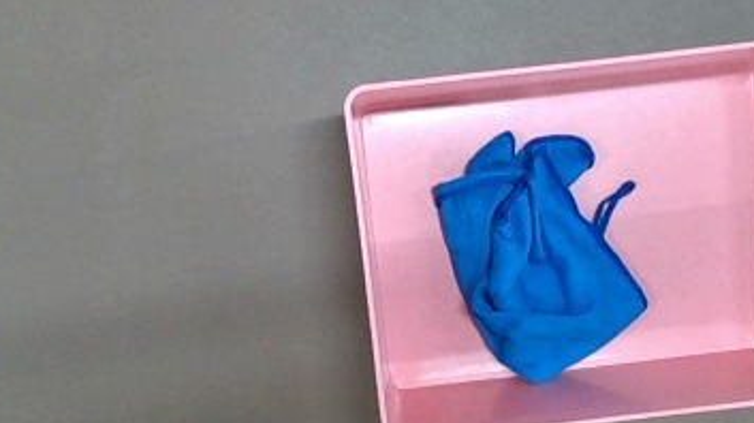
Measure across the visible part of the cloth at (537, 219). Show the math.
Actual size ≈ 17.9 cm
Endpoints: (496, 136), (601, 347)
Size in pixels = √((601 − 496)² + (347 − 136)²) = 236 px
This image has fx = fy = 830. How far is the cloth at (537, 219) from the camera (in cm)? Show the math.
Distance = focal length × actual size / size in pixels = 830 × 17.9 / 236 = 63.0 cm
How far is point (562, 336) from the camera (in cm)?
62.7
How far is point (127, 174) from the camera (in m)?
0.626
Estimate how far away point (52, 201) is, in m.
0.629
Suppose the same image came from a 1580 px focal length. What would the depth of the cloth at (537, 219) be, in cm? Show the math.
Distance = focal length × actual size / size in pixels = 1580 × 17.9 / 236 = 119.8 cm
